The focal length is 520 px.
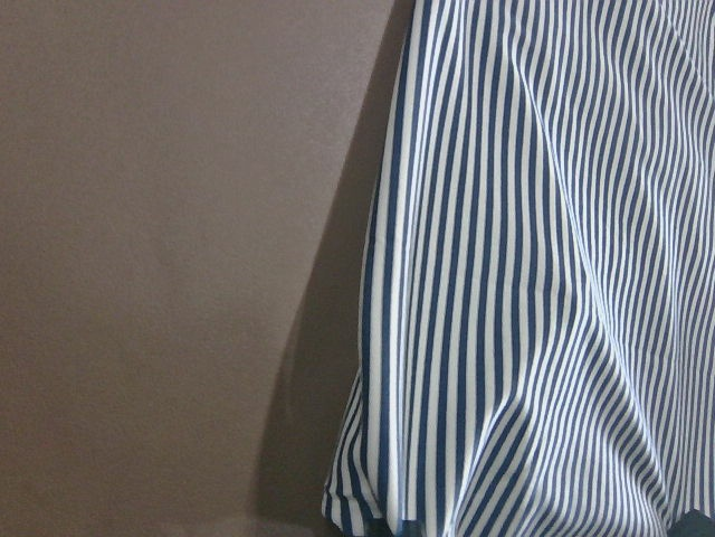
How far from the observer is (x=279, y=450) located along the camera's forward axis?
0.535ft

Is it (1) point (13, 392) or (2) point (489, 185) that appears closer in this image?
(1) point (13, 392)

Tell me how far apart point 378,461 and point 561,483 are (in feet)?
0.323

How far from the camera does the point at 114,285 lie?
0.143m

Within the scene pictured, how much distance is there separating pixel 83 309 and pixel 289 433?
7.1 cm

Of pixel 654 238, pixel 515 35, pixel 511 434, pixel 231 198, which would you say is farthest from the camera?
pixel 654 238

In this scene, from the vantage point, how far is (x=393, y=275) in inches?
6.50

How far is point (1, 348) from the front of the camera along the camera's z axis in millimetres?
129

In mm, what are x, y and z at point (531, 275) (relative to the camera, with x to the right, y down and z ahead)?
(68, 2, 203)

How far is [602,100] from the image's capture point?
25.1 cm

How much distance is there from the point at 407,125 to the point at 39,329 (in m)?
0.132

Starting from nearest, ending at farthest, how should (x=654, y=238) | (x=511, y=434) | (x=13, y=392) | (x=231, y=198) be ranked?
(x=13, y=392) < (x=231, y=198) < (x=511, y=434) < (x=654, y=238)

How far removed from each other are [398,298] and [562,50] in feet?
0.504

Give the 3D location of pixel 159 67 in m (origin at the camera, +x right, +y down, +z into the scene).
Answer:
(-0.058, -0.060, 0.153)

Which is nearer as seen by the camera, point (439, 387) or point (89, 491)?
point (89, 491)

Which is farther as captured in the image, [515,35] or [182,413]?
[515,35]

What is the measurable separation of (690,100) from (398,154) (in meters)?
0.215

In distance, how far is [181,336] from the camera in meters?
0.151

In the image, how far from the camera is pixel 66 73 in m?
0.140

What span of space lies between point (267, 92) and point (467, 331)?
107mm

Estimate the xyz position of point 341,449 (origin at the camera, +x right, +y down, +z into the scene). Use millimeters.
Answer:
(-5, 58, 169)

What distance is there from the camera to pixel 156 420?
0.146m

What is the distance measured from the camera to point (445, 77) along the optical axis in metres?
0.200
